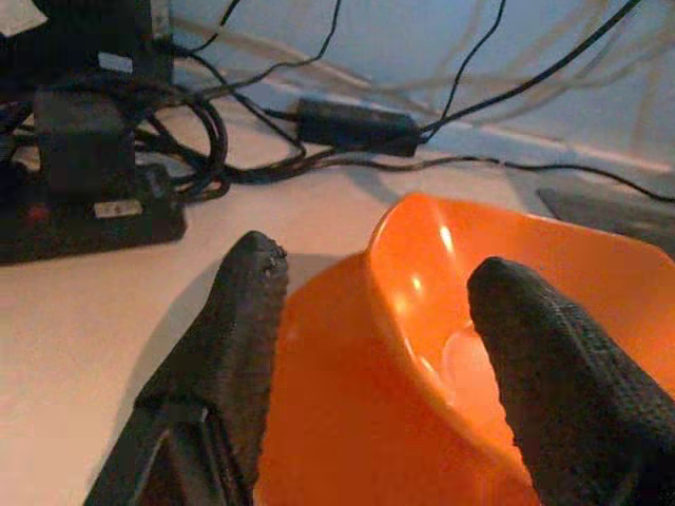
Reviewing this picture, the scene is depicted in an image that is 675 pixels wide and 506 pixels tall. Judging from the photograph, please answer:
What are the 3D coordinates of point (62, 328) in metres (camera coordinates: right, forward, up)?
(-0.131, 0.202, -0.033)

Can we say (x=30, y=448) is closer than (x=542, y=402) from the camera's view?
No

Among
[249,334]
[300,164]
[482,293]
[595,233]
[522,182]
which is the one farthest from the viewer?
[522,182]

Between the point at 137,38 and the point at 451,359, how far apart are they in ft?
1.158

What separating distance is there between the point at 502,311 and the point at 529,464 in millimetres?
28

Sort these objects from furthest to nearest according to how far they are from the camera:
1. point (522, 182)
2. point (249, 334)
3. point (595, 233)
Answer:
1. point (522, 182)
2. point (595, 233)
3. point (249, 334)

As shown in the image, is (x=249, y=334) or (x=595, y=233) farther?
(x=595, y=233)

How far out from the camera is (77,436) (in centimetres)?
16.5

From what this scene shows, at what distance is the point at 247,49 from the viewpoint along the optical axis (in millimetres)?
436

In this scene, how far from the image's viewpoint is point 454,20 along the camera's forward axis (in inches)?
16.47

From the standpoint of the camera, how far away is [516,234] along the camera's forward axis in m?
0.247

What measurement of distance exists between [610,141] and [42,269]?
0.573 meters

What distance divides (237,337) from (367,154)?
38.9 centimetres

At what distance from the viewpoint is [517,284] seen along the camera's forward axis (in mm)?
86

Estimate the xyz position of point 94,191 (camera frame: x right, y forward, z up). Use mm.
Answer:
(-136, 237, 38)

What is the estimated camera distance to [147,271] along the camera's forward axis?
0.244m

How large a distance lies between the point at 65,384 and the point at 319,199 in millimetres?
220

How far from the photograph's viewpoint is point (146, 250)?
0.839 feet

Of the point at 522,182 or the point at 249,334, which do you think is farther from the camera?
the point at 522,182

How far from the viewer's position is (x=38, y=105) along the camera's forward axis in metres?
0.229

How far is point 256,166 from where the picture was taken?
367 mm

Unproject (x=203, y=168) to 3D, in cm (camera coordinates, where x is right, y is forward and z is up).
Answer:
(-10.4, 32.7, 6.9)

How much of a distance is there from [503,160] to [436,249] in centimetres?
31.7
